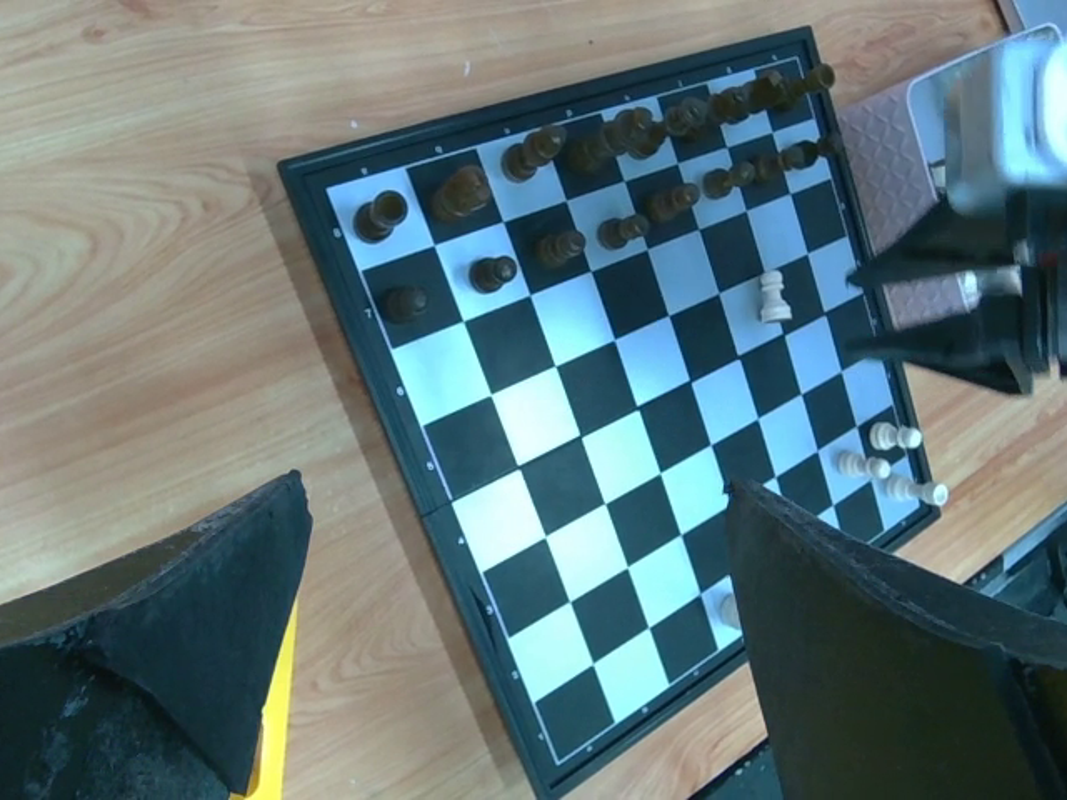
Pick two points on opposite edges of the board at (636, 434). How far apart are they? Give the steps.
Physical size ≈ 31.4 cm
Edge pixels: (544, 94), (705, 689)
Apparent size = √((705 − 544)² + (689 − 94)²) = 616 px
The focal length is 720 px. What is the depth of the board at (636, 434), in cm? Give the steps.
Depth = focal length × physical size ÷ apparent size = 720 × 31.4 ÷ 616 = 36.7 cm
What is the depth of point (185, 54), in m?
0.291
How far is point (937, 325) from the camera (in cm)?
28.9
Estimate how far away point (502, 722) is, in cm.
35.7
